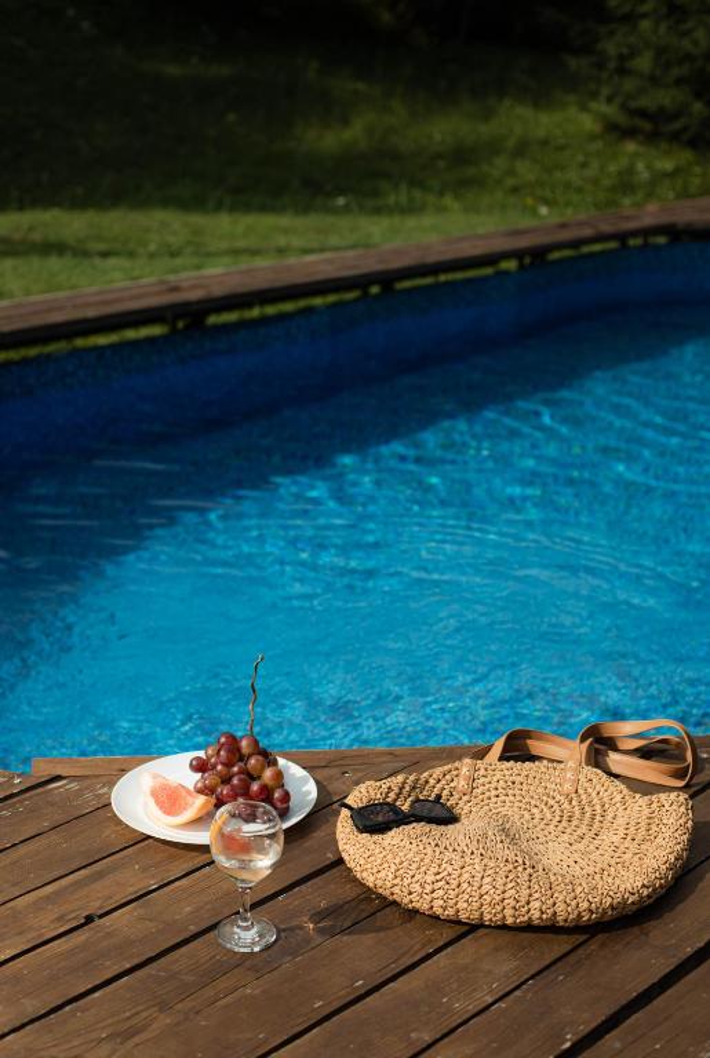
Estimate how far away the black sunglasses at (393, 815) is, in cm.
276.8
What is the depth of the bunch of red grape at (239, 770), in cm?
281.8
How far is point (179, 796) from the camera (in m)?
2.809
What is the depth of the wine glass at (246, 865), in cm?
227.3
